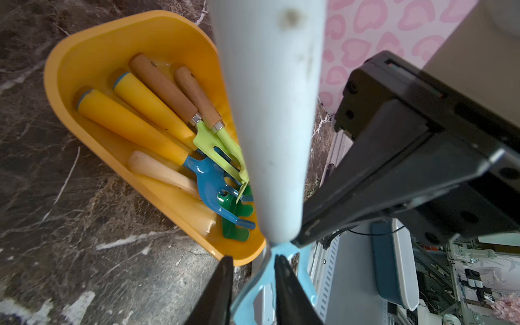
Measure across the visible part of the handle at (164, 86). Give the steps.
True size ~ 2.3 cm
Edge pixels: (156, 94), (171, 80)
Size in pixels = sqrt((171 - 156)**2 + (94 - 80)**2) = 21 px
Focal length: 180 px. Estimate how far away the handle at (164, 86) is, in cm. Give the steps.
Distance = focal length * true size / size in pixels = 180 * 2.3 / 21 = 19.7 cm
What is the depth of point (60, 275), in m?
0.15
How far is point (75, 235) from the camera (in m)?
0.16
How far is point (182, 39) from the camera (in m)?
0.21
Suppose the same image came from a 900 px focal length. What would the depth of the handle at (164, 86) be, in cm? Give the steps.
Distance = focal length * true size / size in pixels = 900 * 2.3 / 21 = 98.6 cm
